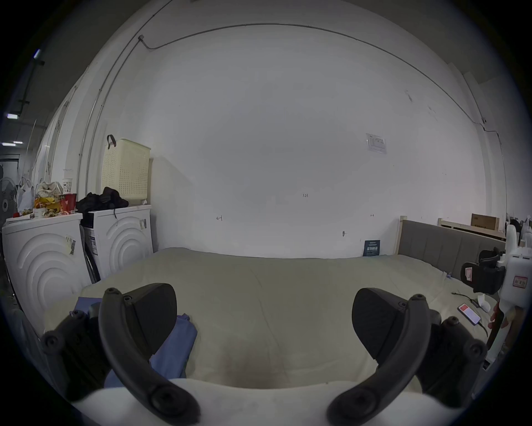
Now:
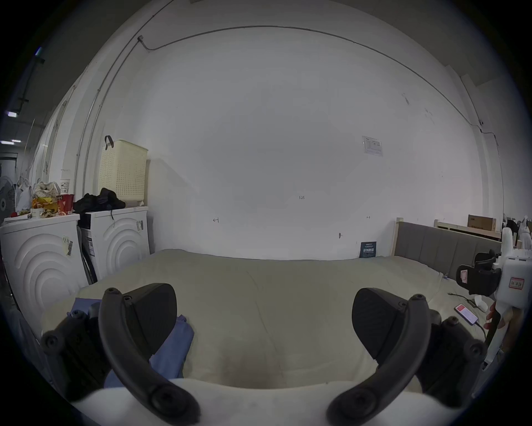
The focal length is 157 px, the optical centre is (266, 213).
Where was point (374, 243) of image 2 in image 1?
[378, 241]
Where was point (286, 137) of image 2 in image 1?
[290, 135]
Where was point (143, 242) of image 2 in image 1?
[146, 241]
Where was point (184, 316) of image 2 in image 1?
[188, 315]
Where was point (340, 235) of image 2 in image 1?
[343, 233]
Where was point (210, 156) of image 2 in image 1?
[214, 154]
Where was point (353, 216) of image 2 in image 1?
[356, 214]
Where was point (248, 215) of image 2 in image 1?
[252, 213]
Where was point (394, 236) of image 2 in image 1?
[397, 234]
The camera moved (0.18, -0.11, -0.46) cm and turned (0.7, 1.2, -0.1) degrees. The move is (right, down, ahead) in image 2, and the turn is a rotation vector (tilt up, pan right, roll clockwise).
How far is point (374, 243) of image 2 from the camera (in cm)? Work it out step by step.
Same point in image 1: (378, 241)
Lens distortion: too large to triangulate
Depth ≈ 116.4 cm
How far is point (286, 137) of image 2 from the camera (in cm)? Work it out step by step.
Same point in image 1: (290, 135)
Lens distortion: too large to triangulate
Depth ≈ 111.7 cm
